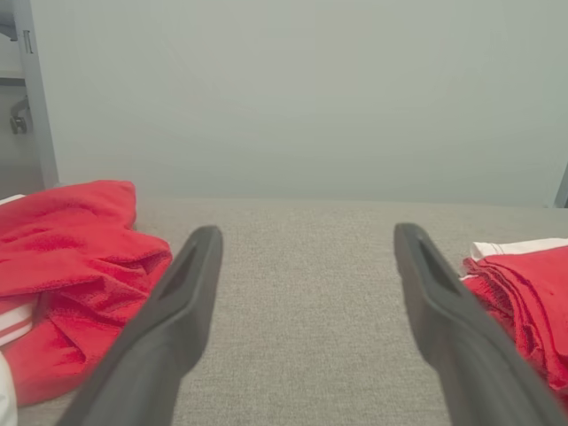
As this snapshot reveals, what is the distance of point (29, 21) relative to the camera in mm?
684

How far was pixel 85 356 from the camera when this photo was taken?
0.247 m

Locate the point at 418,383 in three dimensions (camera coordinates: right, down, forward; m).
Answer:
(0.080, 0.101, 0.255)

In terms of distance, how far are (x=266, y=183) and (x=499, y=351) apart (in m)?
0.752

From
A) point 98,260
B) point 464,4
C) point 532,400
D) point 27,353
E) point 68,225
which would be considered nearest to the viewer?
point 532,400

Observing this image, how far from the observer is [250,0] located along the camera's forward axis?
2.206ft

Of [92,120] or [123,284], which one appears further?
[92,120]

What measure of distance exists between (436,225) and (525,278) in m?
0.187

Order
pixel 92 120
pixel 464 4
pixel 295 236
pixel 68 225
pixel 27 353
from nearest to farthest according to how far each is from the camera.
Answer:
pixel 27 353 < pixel 68 225 < pixel 295 236 < pixel 464 4 < pixel 92 120

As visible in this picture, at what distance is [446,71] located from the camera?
0.721 m

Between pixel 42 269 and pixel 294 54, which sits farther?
pixel 294 54

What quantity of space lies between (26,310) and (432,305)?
0.838 feet

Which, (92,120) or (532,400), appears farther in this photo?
(92,120)

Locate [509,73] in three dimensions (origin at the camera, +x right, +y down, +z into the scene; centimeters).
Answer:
(38.9, -24.2, 72.2)

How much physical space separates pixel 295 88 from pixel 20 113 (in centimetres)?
172.6

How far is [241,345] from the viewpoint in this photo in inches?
11.00

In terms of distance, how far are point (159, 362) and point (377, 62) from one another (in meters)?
0.722

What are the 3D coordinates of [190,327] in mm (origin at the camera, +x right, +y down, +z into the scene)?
(-17, 21, 81)

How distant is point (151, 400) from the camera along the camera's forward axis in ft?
0.223

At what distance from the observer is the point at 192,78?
0.725 meters

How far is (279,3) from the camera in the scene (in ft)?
2.214

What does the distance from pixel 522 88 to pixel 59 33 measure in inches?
30.32

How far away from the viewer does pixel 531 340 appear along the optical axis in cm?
22.7
